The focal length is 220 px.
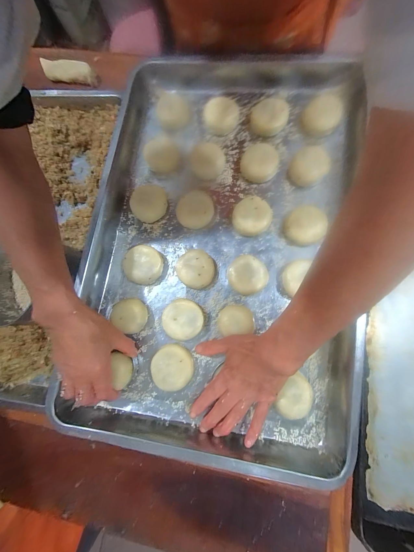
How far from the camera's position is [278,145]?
37.5 centimetres

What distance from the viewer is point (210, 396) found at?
293mm

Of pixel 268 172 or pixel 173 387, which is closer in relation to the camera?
pixel 173 387

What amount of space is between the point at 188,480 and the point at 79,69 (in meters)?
0.831

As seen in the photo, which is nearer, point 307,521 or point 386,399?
point 307,521

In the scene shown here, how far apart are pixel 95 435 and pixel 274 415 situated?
0.236m

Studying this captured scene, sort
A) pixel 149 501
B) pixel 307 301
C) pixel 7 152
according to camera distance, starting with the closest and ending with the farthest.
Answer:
pixel 307 301 < pixel 7 152 < pixel 149 501

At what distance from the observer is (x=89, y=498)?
1.158 ft

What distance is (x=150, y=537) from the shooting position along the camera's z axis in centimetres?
33.5

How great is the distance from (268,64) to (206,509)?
2.435 feet

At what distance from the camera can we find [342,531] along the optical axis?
0.318m

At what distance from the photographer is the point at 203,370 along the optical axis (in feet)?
1.066

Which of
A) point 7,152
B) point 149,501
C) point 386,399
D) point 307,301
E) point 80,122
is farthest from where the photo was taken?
point 80,122

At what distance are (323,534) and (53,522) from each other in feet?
1.522

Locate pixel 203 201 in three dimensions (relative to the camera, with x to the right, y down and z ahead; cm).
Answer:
(-0.5, -12.0, 35.5)

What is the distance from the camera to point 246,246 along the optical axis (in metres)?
0.352

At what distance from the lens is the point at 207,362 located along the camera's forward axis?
1.073 ft

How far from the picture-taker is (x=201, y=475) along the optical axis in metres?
0.347

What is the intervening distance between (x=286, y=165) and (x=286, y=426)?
395 millimetres

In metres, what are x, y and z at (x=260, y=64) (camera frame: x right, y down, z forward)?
(0.095, -0.378, 0.395)

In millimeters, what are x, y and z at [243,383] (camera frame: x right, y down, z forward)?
(46, 135, 278)

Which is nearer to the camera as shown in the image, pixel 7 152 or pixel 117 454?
pixel 7 152

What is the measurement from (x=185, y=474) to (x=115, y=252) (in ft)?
1.221
